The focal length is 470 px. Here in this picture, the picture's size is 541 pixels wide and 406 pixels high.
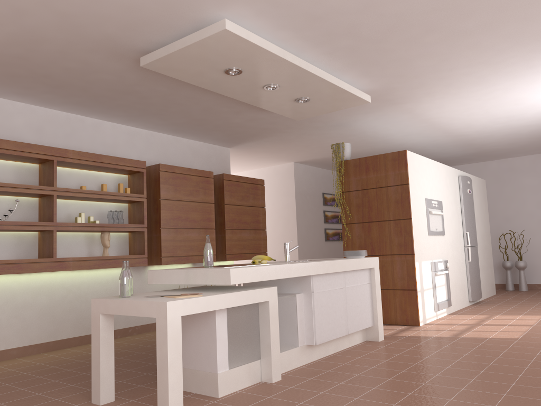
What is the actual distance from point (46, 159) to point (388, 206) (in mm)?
3708

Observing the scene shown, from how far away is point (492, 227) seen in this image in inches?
361

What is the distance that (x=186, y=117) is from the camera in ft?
17.9

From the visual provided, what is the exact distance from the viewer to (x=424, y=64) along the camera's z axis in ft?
13.8

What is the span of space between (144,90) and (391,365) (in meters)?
3.30

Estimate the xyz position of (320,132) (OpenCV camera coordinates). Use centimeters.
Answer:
(70, -97, 647)

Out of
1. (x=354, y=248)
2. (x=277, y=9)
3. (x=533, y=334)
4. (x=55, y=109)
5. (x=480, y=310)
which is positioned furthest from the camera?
(x=480, y=310)

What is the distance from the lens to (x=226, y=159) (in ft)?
23.2

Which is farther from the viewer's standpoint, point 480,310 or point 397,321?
point 480,310

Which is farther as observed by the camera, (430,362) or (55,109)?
(55,109)

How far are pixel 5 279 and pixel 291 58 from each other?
3.34m

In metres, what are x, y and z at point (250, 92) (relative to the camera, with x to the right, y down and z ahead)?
(-0.19, -1.01, 4.32)

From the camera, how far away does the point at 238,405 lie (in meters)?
2.77

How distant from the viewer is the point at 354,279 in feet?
14.0

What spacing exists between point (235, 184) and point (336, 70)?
9.10 feet

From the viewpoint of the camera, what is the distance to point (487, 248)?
795cm

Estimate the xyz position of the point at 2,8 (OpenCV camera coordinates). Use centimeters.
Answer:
(-170, -123, 297)

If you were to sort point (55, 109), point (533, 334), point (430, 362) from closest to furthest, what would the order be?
point (430, 362), point (533, 334), point (55, 109)

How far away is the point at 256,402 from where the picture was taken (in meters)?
2.81

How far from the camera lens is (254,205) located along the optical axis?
691cm

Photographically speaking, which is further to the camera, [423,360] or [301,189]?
[301,189]

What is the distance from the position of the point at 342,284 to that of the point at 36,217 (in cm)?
306

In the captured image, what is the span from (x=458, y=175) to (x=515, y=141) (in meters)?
1.39
